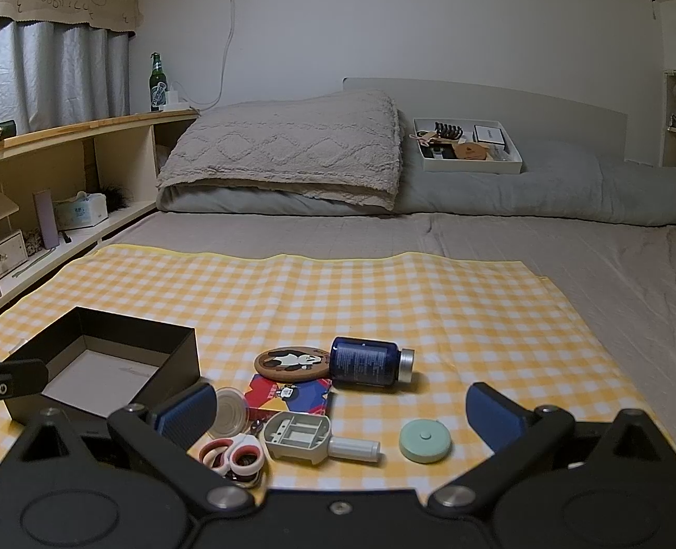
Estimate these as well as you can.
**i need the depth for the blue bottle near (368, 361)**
It's 40.1 centimeters away.

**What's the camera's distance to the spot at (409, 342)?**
I'd estimate 50.3 centimeters.

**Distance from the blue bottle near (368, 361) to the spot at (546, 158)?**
111.7 centimeters

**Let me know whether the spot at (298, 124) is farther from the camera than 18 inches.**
Yes.

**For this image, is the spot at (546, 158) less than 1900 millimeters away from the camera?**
Yes.

